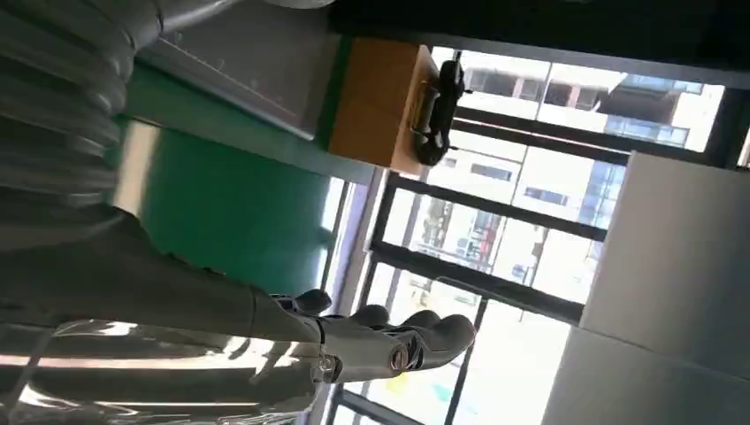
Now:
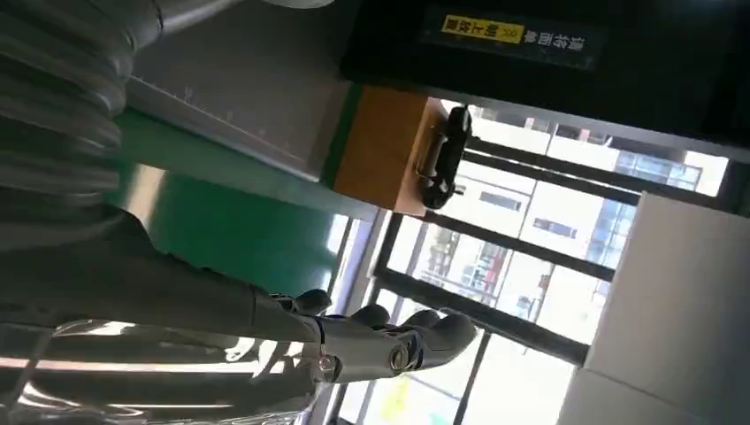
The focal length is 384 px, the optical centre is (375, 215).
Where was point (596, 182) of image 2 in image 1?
[586, 144]
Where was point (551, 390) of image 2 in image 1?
[548, 351]
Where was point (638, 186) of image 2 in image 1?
[627, 146]
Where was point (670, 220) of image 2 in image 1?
[660, 178]
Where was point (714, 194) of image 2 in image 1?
[702, 149]
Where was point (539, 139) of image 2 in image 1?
[527, 107]
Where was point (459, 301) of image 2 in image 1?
[455, 270]
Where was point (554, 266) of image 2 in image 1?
[546, 232]
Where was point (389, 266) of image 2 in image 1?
[385, 240]
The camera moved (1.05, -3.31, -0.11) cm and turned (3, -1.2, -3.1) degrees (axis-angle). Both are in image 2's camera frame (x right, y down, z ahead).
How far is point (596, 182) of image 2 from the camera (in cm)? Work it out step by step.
Same point in image 1: (586, 144)
Lens distortion: small
With the camera's turn undone = (586, 144) rotated by (-3, 1.2, 3.1) degrees = (598, 176)
Disparity in y = 176 − 182 = -6 px, too small to triangulate
Estimated depth ≈ 249.6 cm
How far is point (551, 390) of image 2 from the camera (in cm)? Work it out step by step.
Same point in image 1: (548, 351)
Lens distortion: small
With the camera's turn undone = (548, 351) rotated by (-3, 1.2, 3.1) degrees = (553, 385)
Disparity in y = 385 − 390 = -5 px, too small to triangulate
Estimated depth ≈ 253.2 cm
